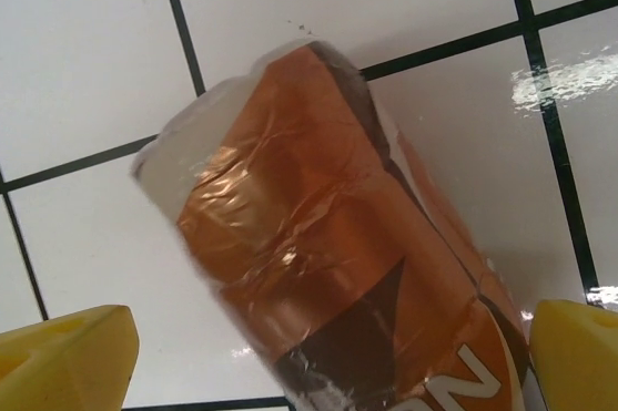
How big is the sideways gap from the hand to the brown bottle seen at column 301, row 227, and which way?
left by 0.6cm
